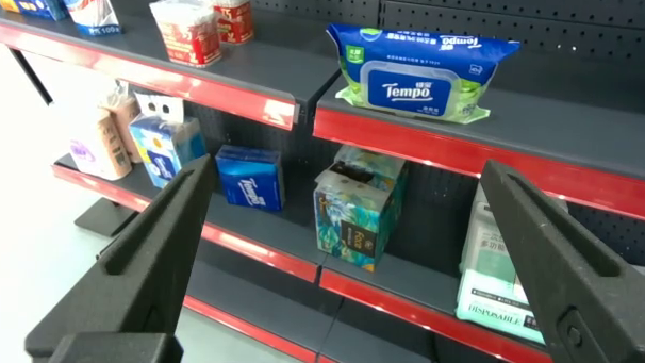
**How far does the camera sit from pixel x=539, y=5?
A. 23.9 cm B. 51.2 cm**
B

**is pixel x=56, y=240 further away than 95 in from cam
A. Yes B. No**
B

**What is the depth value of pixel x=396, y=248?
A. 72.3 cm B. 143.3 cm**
A

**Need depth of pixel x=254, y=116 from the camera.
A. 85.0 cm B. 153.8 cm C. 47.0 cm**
C

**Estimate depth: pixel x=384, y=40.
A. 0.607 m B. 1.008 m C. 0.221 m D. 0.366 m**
D

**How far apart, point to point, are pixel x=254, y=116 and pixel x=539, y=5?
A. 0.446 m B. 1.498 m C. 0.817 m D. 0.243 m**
A

